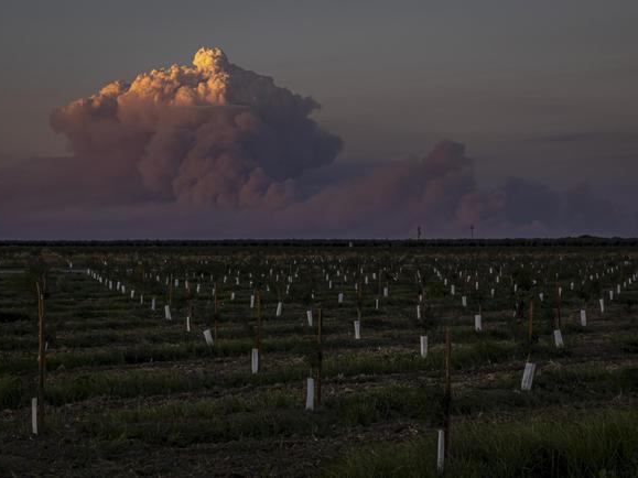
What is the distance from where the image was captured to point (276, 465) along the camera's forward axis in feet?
36.8

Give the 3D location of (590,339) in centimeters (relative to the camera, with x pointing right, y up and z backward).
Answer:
(812, -302, -2506)

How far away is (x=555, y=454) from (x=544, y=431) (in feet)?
1.50

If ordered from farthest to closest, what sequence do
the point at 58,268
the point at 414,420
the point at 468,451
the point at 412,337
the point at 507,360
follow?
1. the point at 58,268
2. the point at 412,337
3. the point at 507,360
4. the point at 414,420
5. the point at 468,451

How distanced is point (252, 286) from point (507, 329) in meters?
23.7

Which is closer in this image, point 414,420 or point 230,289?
point 414,420

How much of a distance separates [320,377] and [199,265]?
53.9m

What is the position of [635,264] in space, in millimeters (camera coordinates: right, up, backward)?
(25638, -2102, -67744)

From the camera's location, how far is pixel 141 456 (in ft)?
39.2

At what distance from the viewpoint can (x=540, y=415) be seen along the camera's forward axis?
13540 millimetres

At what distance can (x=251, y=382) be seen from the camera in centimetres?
1800

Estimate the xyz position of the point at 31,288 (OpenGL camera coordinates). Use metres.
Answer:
(-12.63, -2.15, -37.17)

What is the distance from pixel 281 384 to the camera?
58.3 feet

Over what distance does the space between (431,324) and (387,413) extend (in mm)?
9493

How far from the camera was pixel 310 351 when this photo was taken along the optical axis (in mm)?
16271

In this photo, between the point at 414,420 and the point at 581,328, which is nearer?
the point at 414,420

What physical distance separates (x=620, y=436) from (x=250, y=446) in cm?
521

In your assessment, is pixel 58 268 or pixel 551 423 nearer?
pixel 551 423

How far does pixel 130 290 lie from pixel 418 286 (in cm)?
1524

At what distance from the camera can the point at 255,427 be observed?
1325 centimetres

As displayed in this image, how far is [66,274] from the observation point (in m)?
64.1

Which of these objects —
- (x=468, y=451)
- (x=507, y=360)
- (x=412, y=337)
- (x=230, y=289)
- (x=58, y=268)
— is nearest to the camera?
(x=468, y=451)

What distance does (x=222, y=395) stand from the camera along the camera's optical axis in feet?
54.6
